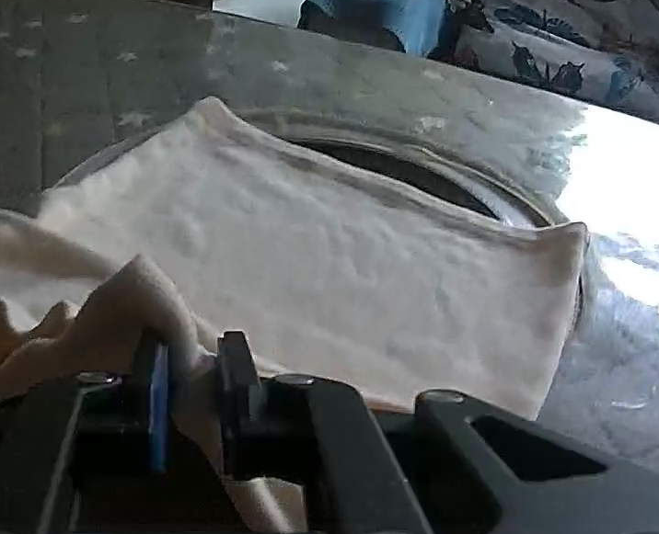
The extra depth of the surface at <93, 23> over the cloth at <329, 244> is 28.2cm.
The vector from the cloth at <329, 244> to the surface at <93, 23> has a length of 44.6cm.
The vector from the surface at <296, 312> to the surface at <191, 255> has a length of 6.7cm.
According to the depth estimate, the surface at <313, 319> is 32.9cm from the camera.
